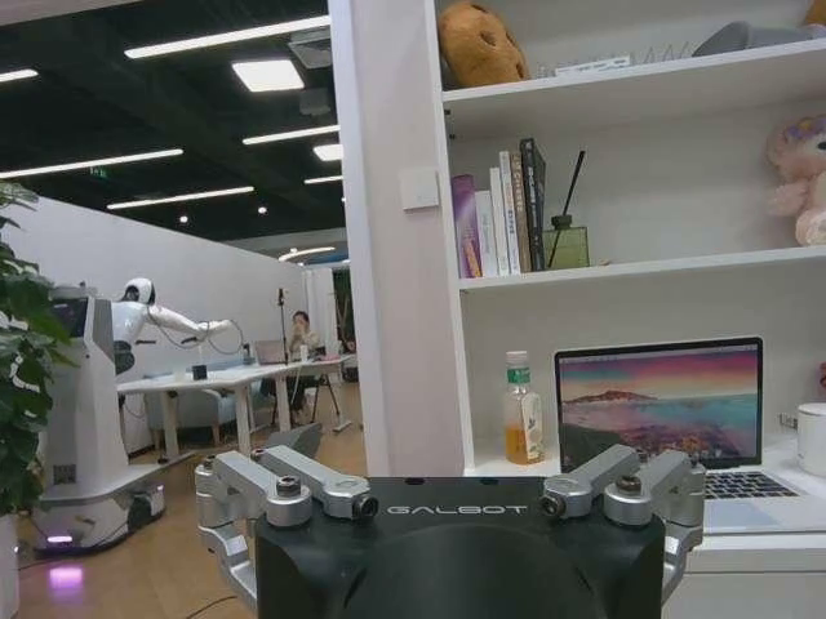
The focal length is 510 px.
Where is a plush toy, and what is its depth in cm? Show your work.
Position in the image: (483, 57)
Opposite edges: (446, 63), (508, 32)
Apparent size = sqrt((508 - 446)^2 + (63 - 32)^2) = 69 px
True size ≈ 13.4 cm
Distance from the camera = focal length * true size / apparent size = 510 * 13.4 / 69 = 99.0 cm
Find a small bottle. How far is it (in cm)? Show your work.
Position in the image: (523, 405)
Opposite edges: (521, 351), (524, 463)
Apparent size = sqrt((524 - 521)^2 + (463 - 351)^2) = 112 px
True size ≈ 20.3 cm
Distance from the camera = focal length * true size / apparent size = 510 * 20.3 / 112 = 92.4 cm
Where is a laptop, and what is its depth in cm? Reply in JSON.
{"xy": [687, 396], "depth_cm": 76.4}
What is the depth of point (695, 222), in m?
1.09
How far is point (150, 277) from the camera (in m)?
4.52
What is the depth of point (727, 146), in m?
1.08
